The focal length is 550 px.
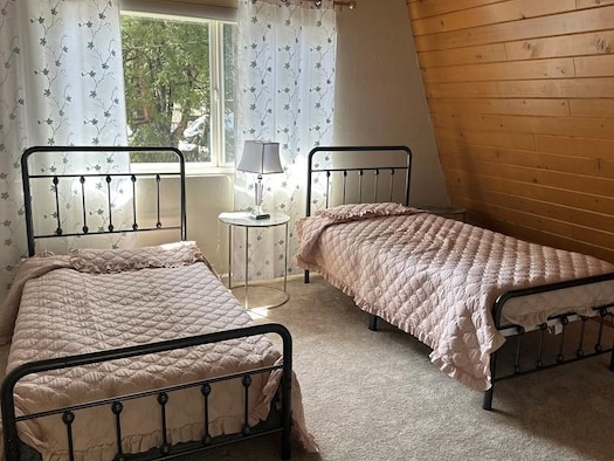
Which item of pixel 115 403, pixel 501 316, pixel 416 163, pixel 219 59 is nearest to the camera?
pixel 115 403

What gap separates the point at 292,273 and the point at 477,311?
1.99 m

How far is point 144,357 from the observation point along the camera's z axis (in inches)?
79.0

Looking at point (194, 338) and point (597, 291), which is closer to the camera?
point (194, 338)

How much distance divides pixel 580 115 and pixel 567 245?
100 centimetres

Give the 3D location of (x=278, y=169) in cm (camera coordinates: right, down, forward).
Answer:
(-18, -40, 359)

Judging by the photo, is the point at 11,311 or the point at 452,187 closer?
the point at 11,311

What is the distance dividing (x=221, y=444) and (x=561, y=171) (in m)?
2.71

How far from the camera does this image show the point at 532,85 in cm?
335

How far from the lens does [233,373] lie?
199 centimetres

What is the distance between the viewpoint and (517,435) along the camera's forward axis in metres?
2.38

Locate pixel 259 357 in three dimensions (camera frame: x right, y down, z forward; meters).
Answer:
(-0.18, 0.47, 2.07)

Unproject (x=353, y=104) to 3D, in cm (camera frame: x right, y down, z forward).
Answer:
(36, -97, 419)

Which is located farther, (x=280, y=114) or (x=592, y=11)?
(x=280, y=114)

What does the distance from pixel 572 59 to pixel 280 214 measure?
2.06 meters

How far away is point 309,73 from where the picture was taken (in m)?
3.89

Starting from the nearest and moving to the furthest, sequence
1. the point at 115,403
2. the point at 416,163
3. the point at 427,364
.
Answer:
the point at 115,403, the point at 427,364, the point at 416,163

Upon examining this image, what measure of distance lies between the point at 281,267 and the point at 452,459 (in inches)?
84.5

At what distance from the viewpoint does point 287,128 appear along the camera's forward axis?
388cm

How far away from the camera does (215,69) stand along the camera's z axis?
12.3ft

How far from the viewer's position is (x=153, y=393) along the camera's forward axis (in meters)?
1.84

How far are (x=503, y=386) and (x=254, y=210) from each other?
1.93 metres

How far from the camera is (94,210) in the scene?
135 inches
